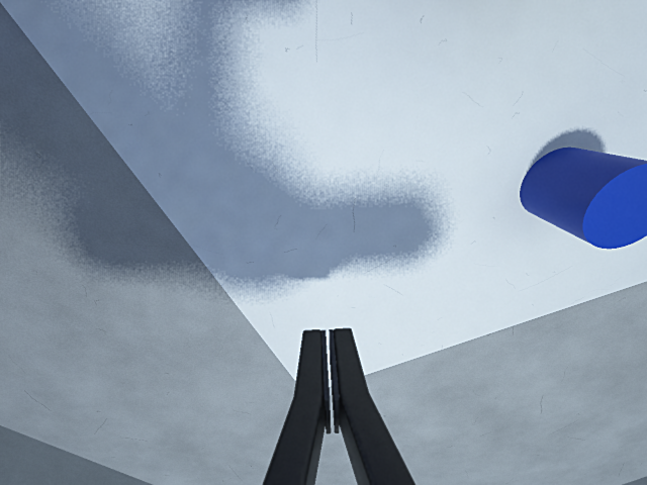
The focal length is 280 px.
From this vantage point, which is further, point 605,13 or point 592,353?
point 592,353

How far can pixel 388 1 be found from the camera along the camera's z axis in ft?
0.326

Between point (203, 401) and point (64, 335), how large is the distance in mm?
96

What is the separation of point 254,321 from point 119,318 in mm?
78

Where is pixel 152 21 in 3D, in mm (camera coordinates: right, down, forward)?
(-61, -79, 99)

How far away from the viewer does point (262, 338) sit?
0.570 ft

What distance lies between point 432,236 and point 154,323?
166 mm

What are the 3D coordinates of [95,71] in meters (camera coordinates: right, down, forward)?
(-0.087, -0.065, 0.105)

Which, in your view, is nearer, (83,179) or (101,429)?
(83,179)

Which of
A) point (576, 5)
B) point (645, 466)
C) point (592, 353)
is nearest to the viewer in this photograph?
point (576, 5)

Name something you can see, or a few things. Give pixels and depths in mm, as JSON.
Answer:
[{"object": "cylinder", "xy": [589, 195], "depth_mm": 100}]

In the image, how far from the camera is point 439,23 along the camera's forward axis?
103 mm

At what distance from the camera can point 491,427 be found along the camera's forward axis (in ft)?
0.751

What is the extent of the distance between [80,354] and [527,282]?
0.273 metres

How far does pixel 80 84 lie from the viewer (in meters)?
0.107

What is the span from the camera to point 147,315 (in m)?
0.162

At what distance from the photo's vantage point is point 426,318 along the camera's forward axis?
169 mm

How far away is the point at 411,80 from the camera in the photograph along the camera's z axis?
11.1 centimetres
